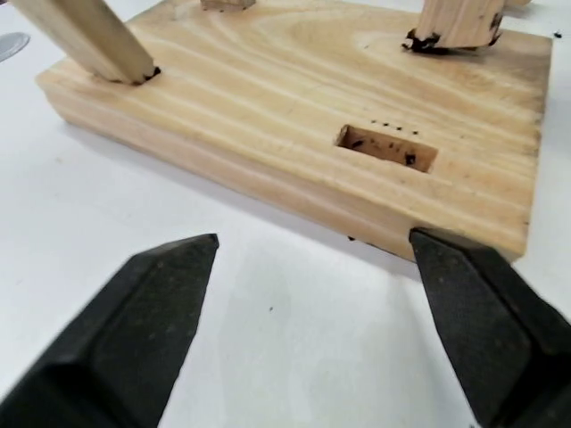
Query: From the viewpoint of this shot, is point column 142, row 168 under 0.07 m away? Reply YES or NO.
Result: NO
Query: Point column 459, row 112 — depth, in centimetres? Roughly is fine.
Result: 12 cm
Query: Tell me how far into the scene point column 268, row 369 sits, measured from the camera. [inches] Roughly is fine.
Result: 4 in
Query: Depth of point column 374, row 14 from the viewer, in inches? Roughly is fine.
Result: 7 in
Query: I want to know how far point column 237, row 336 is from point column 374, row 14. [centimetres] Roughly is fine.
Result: 22 cm
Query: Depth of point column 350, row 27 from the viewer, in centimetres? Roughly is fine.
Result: 17 cm
